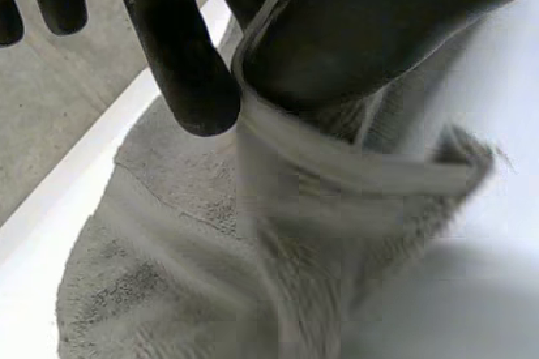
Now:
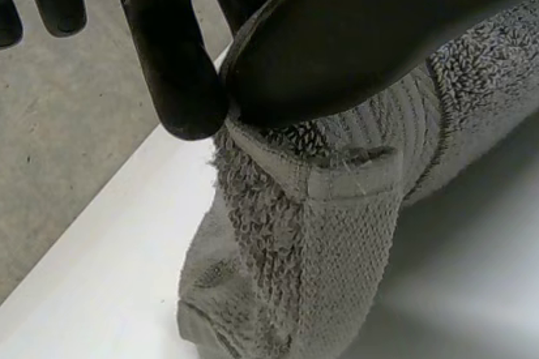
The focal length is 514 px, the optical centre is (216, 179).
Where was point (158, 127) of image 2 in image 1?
[85, 137]
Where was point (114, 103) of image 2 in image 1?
[34, 114]
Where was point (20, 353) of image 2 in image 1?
out of view
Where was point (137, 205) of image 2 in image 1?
[49, 221]
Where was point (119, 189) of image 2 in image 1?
[36, 204]
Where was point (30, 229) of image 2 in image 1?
out of view
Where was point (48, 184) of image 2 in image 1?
out of view
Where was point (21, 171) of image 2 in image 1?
out of view
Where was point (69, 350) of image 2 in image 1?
out of view
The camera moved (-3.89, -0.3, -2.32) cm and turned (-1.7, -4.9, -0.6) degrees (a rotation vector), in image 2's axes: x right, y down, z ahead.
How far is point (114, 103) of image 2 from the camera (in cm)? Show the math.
Match in image 1: (34, 114)
Lens distortion: small
Without the rotation = (34, 114) rotated by (1.7, 4.9, 0.6) degrees = (82, 99)
Disparity in x = 82 − 114 = -32 px
Pixels from centre = 82 − 216 = -134 px
Depth = (focal length × move right − pixels from centre × move ahead) / disparity = (514 × (-3.89) − (-134) × (-2.32)) / (-32) = (-1999.46 − 310.88) / (-32) = -2310.34 / (-32) = 72.2 cm
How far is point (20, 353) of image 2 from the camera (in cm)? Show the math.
Match in image 1: out of view, so can't triangulate
Estimated depth ≈ 46.3 cm
